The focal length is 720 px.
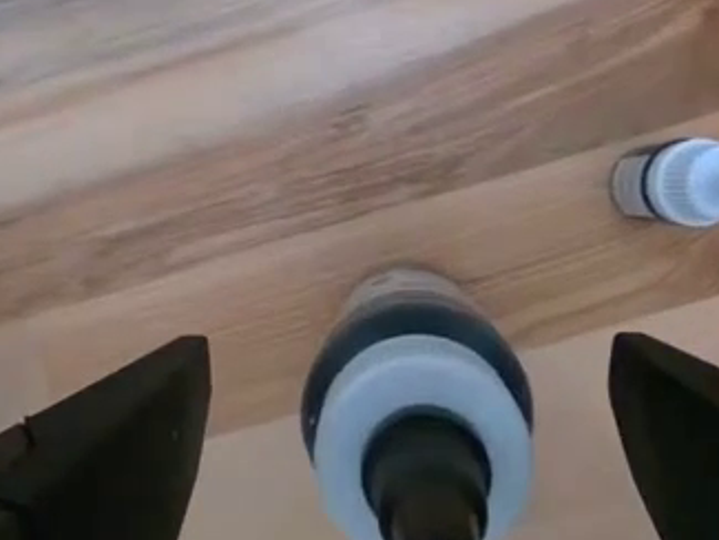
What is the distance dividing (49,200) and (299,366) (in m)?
0.078

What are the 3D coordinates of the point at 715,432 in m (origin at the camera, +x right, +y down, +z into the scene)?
(0.039, 0.018, 0.080)

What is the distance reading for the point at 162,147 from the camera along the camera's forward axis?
0.182 meters

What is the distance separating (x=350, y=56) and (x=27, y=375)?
11.9 centimetres

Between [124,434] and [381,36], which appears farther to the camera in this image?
[381,36]

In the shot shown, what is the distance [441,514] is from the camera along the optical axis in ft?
0.231

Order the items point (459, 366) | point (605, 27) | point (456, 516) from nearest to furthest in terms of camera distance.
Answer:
point (456, 516), point (459, 366), point (605, 27)

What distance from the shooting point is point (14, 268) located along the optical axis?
0.187 metres

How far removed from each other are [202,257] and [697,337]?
0.127m

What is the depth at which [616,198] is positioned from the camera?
17.6cm

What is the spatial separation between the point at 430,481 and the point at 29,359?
0.149 metres

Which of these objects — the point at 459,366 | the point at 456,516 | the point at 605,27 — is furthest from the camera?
the point at 605,27

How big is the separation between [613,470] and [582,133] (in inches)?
3.38

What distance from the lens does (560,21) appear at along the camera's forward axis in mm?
174

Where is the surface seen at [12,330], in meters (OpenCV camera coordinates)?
(-0.093, 0.016, 0.189)

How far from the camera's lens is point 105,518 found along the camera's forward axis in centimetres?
7.3

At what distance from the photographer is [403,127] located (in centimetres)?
17.9

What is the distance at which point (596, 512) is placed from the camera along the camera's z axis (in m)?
0.187

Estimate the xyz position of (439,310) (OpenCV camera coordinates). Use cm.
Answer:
(1.2, 0.6, 10.8)

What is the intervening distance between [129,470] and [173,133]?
0.120 metres

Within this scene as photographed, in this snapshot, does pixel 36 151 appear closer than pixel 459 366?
No

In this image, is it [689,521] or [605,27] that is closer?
[689,521]

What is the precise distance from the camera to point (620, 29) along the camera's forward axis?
17.4 cm
